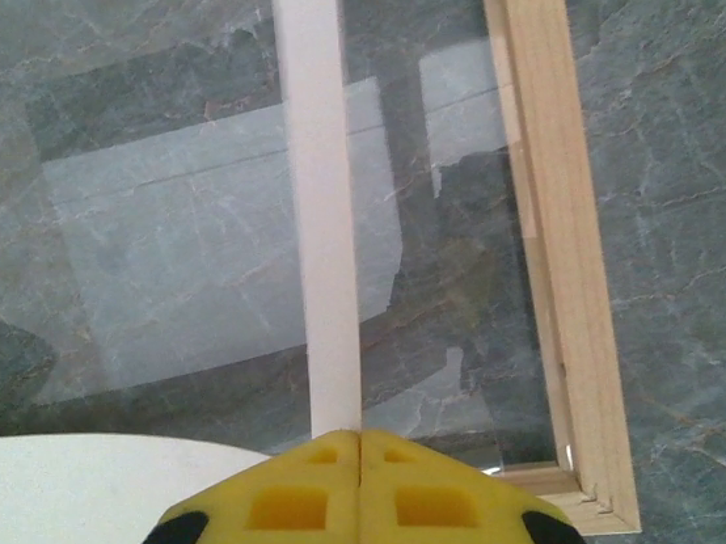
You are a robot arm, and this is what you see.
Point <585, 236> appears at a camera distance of 172 millimetres.
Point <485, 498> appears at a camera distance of 68 millimetres.
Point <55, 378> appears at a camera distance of 246 millimetres.
